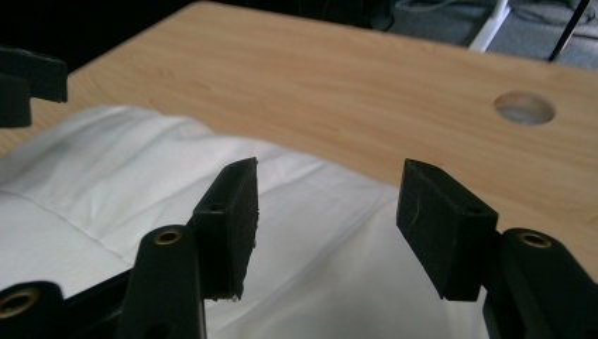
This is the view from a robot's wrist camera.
spatial distance pixel <392, 290> to the cloth at <127, 205> (cm) = 22.2
camera range to pixel <425, 147> (cm) = 26.8
depth to the cloth at <127, 205> (cm) = 26.1
pixel <121, 256> range from camera (cm) = 23.1
